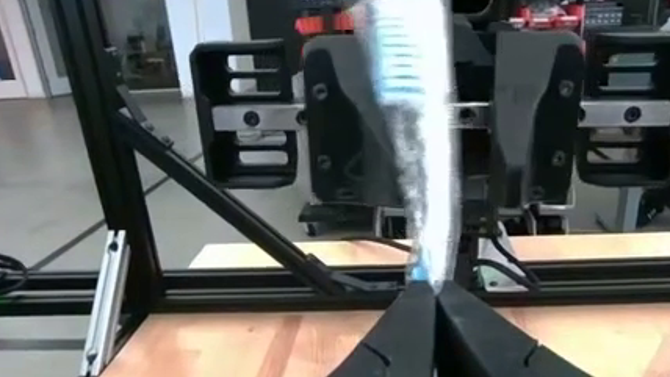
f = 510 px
The point at (5, 82) and the point at (548, 50): which is further from the camera?
The point at (5, 82).
Which is farther out, the point at (133, 41) or the point at (202, 53)?
The point at (133, 41), by depth.
From the point at (644, 355), how far is the point at (202, 53)?
Estimated: 18.6 inches.
How far do you reckon the point at (86, 80) is from the point at (32, 301)?
I get 11.3 inches.
How far is the point at (86, 80) from where the picture was taken?
About 20.4 inches from the camera.
What's the 3D distance the point at (548, 50) to the point at (133, 41)?
Best guess: 211.7 inches.
